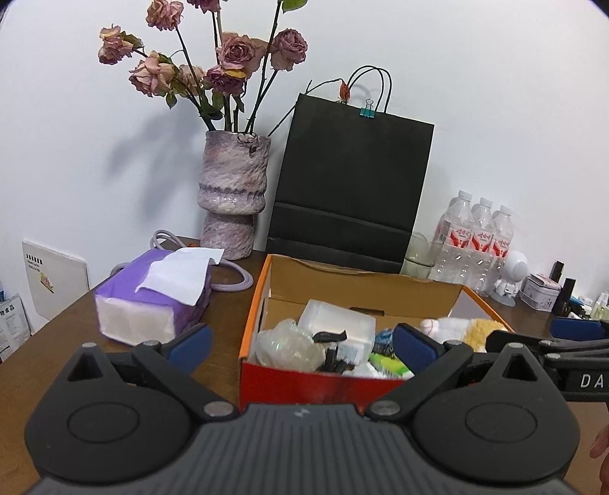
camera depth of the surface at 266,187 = 54.3 cm
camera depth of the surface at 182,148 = 58.5 cm
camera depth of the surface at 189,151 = 58.6 cm
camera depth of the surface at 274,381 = 19.8 cm
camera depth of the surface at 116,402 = 5.2 cm
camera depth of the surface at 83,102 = 54.2 cm
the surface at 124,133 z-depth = 57.4 cm
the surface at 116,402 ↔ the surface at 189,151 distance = 63.9 cm
